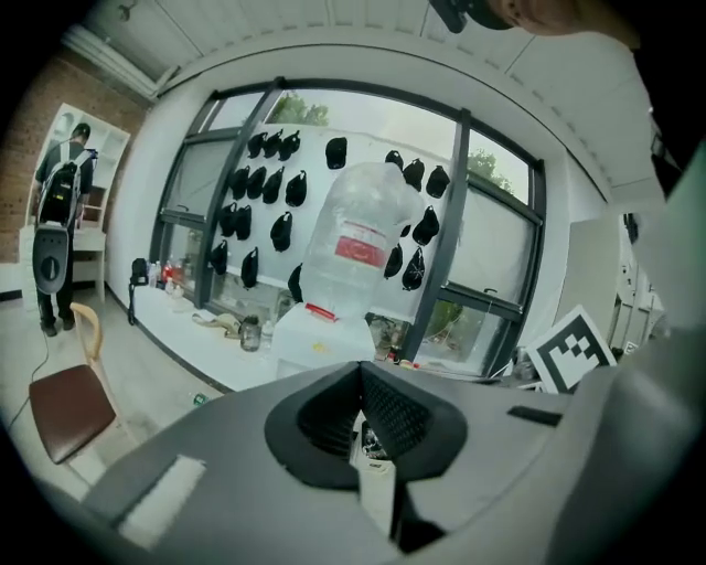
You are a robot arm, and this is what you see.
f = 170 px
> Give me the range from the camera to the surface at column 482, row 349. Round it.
Around 118 cm.
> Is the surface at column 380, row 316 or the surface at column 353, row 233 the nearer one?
The surface at column 353, row 233.
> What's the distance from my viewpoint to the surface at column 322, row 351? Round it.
Around 44 cm.
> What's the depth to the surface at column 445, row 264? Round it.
Around 99 cm.
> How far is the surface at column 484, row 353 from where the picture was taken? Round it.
Around 118 cm.
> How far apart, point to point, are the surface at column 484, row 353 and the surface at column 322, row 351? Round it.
Around 150 cm.
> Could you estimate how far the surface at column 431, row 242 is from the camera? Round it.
Around 104 cm.
